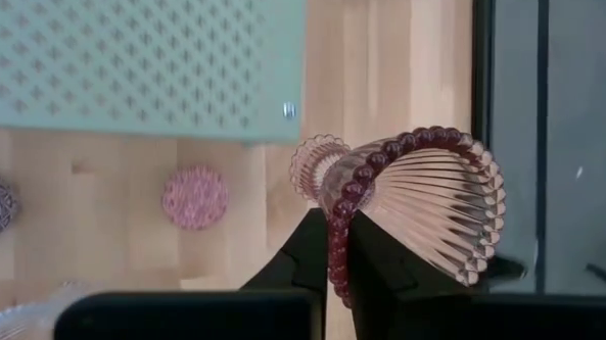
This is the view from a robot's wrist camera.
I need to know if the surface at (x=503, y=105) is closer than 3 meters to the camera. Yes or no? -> Yes.
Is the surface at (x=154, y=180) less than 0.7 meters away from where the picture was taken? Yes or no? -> Yes.
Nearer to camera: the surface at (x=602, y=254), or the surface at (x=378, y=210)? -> surface at (x=378, y=210)
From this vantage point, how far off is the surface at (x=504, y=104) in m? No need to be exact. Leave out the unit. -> 1.6
